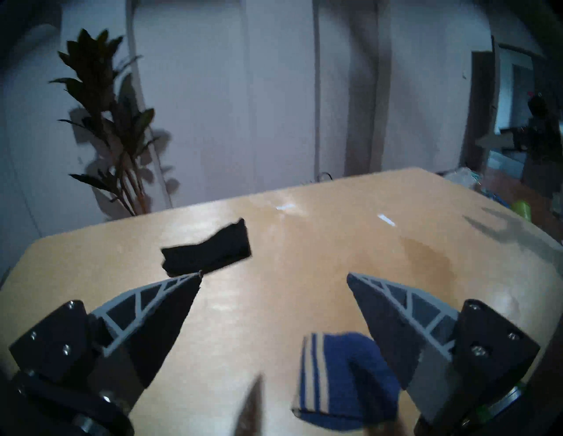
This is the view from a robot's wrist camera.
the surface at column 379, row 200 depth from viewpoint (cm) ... 50.6
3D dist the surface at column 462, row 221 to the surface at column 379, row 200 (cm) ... 18.6
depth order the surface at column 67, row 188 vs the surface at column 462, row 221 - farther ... surface at column 67, row 188
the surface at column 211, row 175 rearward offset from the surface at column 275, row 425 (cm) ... 168.7
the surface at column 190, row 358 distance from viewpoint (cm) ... 21.3
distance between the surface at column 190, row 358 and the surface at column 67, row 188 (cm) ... 203.7
